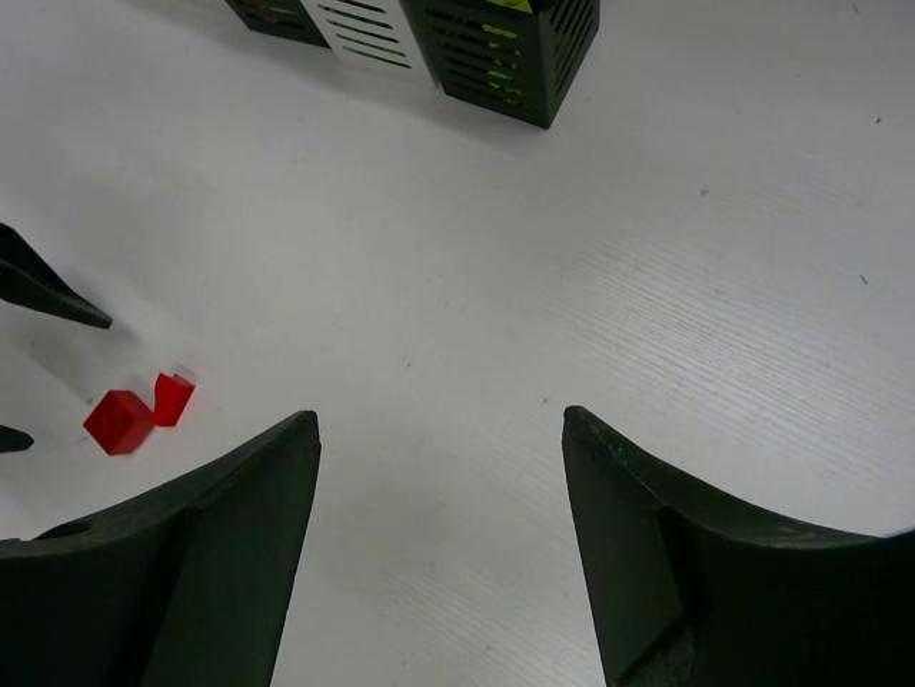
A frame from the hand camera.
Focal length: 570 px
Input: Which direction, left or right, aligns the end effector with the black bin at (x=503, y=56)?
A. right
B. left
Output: A. right
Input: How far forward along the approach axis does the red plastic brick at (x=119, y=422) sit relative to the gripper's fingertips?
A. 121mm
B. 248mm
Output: A. 121mm
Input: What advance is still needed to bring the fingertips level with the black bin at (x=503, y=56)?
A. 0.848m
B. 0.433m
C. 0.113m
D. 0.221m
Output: D. 0.221m
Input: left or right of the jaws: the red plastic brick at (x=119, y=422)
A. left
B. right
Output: A. left
